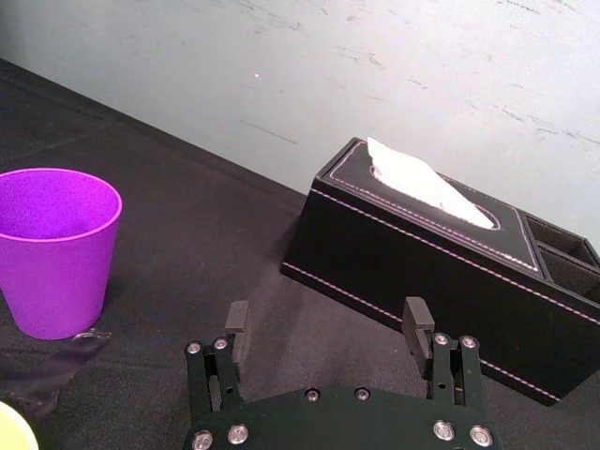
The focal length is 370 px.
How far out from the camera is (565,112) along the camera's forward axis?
532 mm

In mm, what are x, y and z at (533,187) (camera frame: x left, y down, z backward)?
(-372, -69, -593)

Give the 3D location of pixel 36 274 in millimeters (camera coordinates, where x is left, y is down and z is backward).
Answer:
(127, 21, -173)

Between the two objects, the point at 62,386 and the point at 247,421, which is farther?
the point at 62,386

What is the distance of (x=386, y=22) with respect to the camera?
1.822ft

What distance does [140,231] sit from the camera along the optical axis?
11.97 inches

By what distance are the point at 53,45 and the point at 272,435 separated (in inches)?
37.93

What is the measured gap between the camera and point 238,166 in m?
0.445

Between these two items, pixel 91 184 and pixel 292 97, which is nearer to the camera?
pixel 91 184

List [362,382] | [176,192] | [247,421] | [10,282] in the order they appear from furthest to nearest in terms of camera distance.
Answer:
[176,192]
[362,382]
[10,282]
[247,421]

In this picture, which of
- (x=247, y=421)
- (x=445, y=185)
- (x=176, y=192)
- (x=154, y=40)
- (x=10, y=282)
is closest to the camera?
(x=247, y=421)

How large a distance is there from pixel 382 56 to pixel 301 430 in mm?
588

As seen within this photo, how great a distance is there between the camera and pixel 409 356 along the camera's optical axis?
0.283 meters

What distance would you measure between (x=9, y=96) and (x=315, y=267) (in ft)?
1.338

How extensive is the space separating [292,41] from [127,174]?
1.286ft

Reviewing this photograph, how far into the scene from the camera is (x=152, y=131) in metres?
0.451

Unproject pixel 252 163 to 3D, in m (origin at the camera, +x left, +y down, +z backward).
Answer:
(0.103, -0.135, -0.743)

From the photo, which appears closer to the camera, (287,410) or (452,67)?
(287,410)

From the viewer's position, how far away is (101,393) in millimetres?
193

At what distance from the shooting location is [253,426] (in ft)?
0.371

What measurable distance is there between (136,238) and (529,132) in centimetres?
56.8

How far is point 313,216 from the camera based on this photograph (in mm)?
278

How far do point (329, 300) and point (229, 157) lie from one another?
52.6cm
